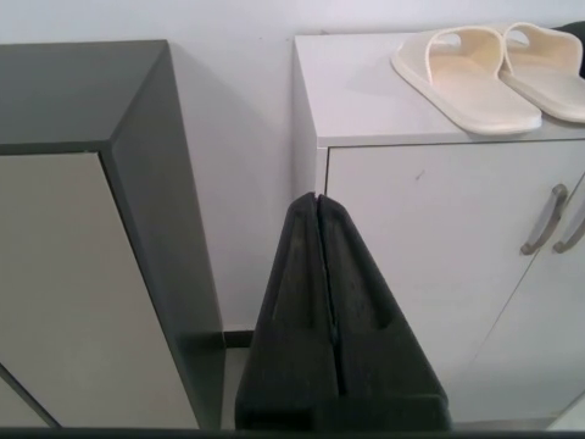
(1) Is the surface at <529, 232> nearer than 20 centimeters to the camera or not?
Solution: No
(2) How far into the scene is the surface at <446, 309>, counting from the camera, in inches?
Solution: 19.4 inches
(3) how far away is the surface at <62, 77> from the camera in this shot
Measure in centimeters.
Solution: 40.9 centimeters
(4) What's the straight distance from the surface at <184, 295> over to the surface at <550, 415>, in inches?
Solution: 28.0 inches
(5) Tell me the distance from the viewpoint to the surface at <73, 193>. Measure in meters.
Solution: 0.343 meters
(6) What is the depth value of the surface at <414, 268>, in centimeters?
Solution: 43.5 centimeters
